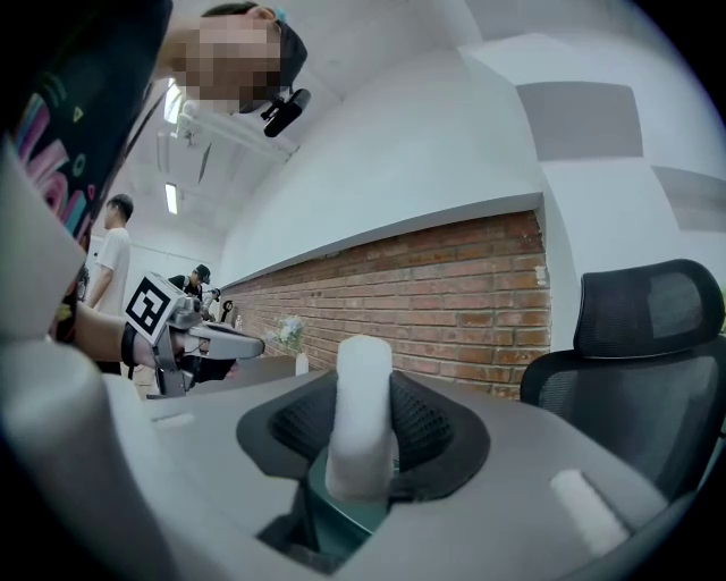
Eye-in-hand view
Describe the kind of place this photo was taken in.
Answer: It is an indoor room with white walls, a section of exposed brick and ceiling lights.
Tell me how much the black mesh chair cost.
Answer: Can't tell its price from the photo.
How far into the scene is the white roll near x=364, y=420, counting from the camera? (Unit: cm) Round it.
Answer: 9 cm
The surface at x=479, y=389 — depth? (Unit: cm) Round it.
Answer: 43 cm
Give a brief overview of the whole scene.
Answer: A wide-angle view shows a white object between dark gripper jaws above a grey surface, with a black mesh chair on the right and a brick wall behind. On the left, a person in a cap leans in near a hand-held device with a black-and-white square marker. Other people are further back in the room.
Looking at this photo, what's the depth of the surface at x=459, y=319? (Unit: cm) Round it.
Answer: 52 cm
